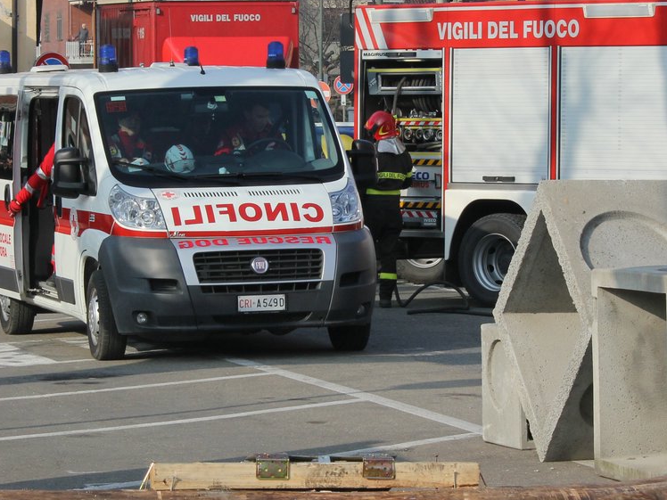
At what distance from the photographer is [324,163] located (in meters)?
12.9

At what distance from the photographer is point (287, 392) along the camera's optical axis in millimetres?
11152

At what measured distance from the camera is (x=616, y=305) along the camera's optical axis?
8079 mm

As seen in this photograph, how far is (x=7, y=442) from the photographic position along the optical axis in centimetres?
944

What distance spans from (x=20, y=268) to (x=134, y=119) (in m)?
2.06

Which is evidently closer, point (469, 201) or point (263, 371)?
point (263, 371)

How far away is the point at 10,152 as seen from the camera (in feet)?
46.7

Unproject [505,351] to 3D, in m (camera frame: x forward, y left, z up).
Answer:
(9.09, -0.97, -0.57)

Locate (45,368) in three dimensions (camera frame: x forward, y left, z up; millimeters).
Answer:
(12422, 2262, -934)

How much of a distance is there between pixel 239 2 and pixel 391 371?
607 inches

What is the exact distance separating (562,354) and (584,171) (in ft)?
24.3

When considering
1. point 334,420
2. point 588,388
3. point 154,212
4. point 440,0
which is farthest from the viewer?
point 440,0

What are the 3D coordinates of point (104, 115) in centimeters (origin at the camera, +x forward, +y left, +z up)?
(1268, 184, 108)

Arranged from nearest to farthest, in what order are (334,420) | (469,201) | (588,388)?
(588,388) < (334,420) < (469,201)

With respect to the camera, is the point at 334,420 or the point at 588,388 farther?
the point at 334,420

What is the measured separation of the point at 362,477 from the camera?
5.75 metres

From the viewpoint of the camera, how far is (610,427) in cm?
813

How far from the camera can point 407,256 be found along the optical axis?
1689cm

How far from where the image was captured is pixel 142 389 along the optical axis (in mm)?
11341

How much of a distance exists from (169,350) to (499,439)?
15.5 feet

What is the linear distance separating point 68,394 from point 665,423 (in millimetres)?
4628

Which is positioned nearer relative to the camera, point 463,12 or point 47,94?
point 47,94

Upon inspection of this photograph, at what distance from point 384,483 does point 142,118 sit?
290 inches
